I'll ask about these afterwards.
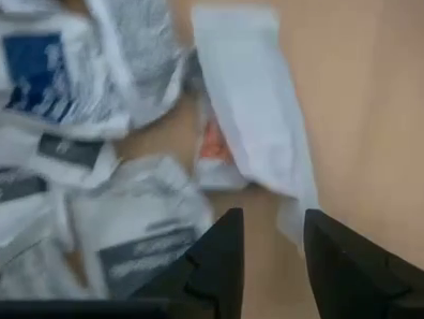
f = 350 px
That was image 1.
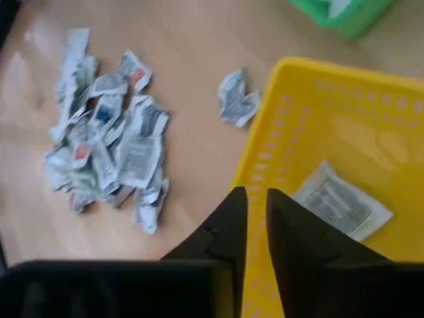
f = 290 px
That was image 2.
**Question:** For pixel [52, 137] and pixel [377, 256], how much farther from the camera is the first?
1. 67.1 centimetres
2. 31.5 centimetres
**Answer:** 2

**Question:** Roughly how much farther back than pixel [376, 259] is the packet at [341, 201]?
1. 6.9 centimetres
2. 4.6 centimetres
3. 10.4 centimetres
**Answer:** 3

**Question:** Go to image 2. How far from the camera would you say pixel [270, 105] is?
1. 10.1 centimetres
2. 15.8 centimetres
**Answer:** 2

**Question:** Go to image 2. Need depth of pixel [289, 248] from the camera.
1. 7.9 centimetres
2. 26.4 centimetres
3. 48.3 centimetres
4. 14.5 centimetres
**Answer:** 1

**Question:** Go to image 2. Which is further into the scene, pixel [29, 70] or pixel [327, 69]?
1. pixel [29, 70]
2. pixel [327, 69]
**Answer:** 1

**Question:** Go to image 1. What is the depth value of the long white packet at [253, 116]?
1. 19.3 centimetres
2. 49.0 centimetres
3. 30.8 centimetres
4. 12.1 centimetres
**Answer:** 4

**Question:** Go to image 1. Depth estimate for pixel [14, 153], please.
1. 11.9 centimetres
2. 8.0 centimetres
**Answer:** 1

